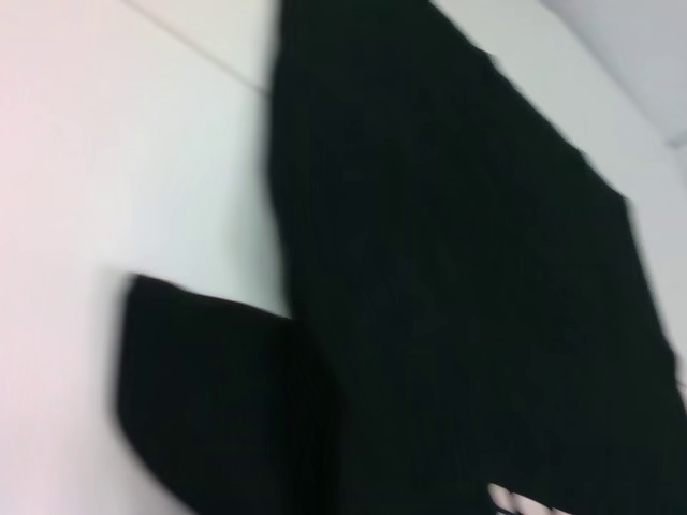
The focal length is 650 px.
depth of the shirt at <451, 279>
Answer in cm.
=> 39.8 cm
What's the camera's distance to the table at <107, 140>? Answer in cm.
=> 26.3 cm
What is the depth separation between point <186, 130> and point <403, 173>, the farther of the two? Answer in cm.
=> 11.5 cm
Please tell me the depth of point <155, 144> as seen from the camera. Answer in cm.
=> 28.0 cm
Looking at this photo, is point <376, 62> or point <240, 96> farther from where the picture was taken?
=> point <376, 62>
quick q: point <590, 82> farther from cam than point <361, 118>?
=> yes
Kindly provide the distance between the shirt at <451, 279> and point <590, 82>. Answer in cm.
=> 62.1 cm
